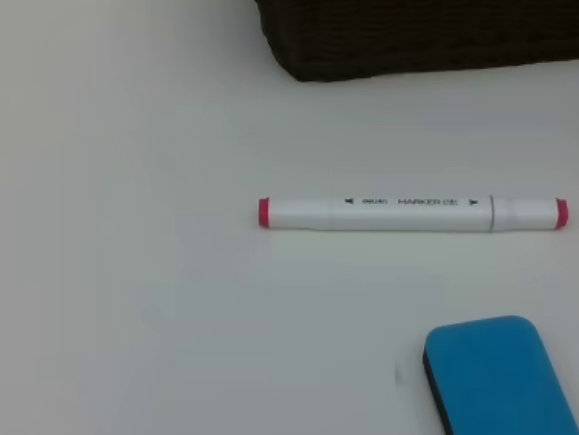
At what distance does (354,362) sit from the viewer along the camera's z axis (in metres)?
0.41

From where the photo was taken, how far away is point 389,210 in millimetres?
450

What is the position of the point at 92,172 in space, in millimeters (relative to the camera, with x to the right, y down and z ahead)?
(-103, -24, 489)

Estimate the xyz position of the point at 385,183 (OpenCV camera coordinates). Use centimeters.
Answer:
(4.9, -1.8, 48.0)

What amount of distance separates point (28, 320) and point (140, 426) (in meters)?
0.08

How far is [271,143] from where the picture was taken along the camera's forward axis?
501 millimetres

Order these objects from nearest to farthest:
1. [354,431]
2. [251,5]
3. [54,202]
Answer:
[354,431], [54,202], [251,5]

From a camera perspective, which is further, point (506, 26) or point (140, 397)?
point (506, 26)

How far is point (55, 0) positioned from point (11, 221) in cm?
18.2

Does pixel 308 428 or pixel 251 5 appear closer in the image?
pixel 308 428

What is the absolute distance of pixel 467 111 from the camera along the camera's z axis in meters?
0.52

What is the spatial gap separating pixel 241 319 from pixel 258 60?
0.605 feet

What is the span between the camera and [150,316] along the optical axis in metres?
0.43

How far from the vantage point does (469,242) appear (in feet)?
1.49

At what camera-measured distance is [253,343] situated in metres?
0.42

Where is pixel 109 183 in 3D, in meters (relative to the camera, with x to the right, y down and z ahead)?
(-0.094, -0.018, 0.484)

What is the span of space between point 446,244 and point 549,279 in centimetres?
5.0

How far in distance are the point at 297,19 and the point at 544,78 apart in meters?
0.15

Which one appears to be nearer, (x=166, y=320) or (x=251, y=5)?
(x=166, y=320)

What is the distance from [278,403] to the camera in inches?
15.57

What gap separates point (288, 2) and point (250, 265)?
5.21 inches

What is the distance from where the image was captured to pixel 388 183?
48.0 centimetres

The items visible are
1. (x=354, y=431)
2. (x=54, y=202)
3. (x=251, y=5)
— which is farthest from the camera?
(x=251, y=5)
